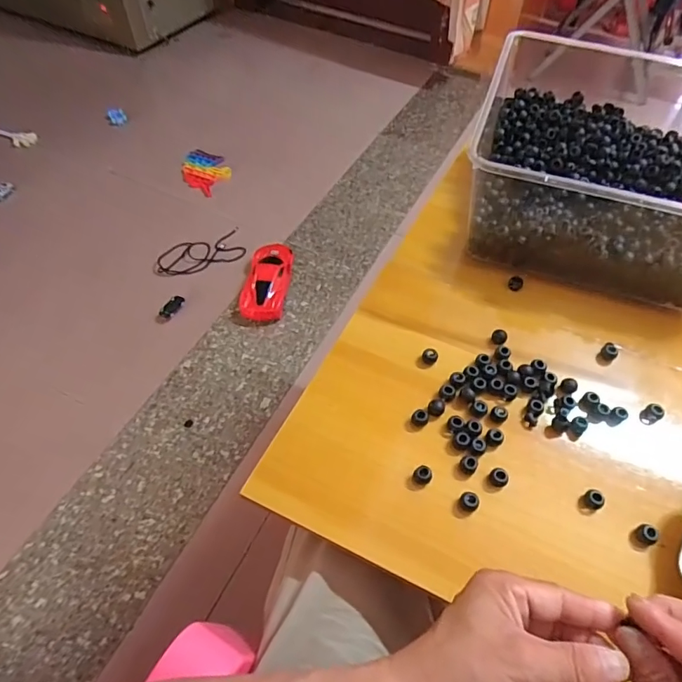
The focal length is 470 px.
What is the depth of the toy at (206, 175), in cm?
142.0
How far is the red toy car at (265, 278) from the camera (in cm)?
115.1
